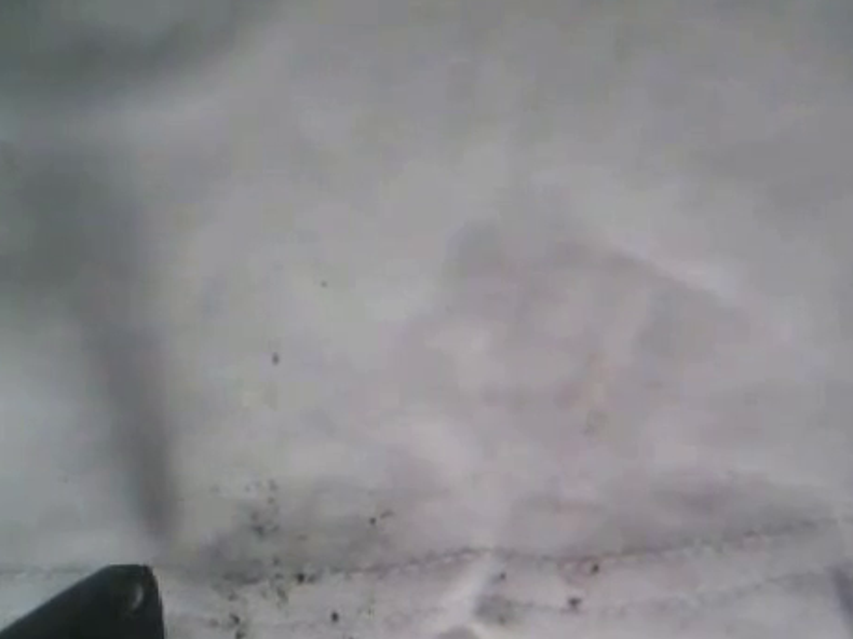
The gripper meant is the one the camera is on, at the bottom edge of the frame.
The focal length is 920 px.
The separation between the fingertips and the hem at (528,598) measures 0.009 m.
